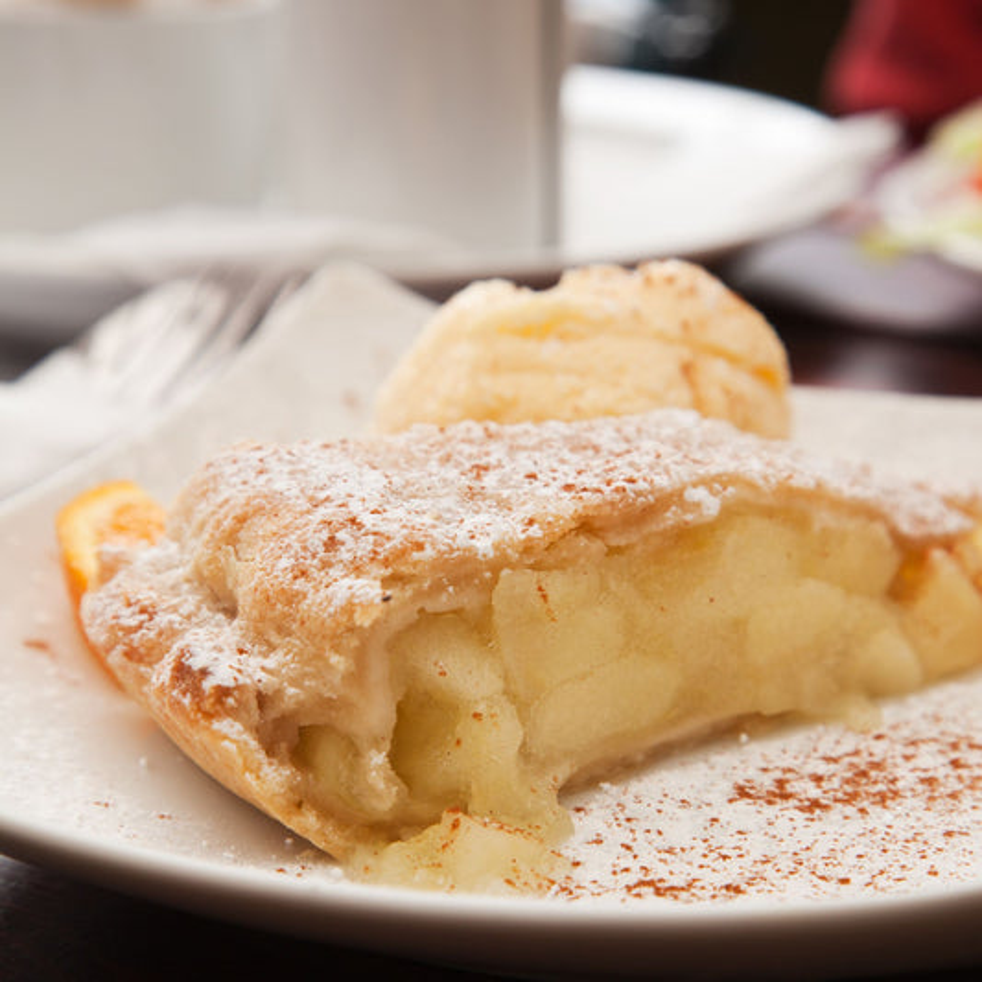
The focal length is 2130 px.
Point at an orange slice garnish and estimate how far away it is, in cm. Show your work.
Location: (104, 529)
Edge pixels: (65, 577), (142, 489)
Span in the image = sqrt((142 - 65)**2 + (577 - 489)**2) = 117 px
Physical span ~ 1.6 cm
Depth = focal length * physical span / span in the image = 2130 * 1.6 / 117 = 29.1 cm
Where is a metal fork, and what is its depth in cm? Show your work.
Location: (175, 334)
Edge pixels: (24, 380), (297, 277)
Span in the image = sqrt((297 - 24)**2 + (380 - 277)**2) = 292 px
Physical span ~ 5.4 cm
Depth = focal length * physical span / span in the image = 2130 * 5.4 / 292 = 39.4 cm
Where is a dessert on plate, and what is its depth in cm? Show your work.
Location: (592, 352)
Edge pixels: (397, 367), (780, 345)
Span in the image = sqrt((780 - 397)**2 + (367 - 345)**2) = 384 px
Physical span ~ 5.4 cm
Depth = focal length * physical span / span in the image = 2130 * 5.4 / 384 = 30.0 cm
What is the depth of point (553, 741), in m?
0.25
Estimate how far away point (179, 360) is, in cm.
38.8
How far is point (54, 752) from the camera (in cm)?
25.0
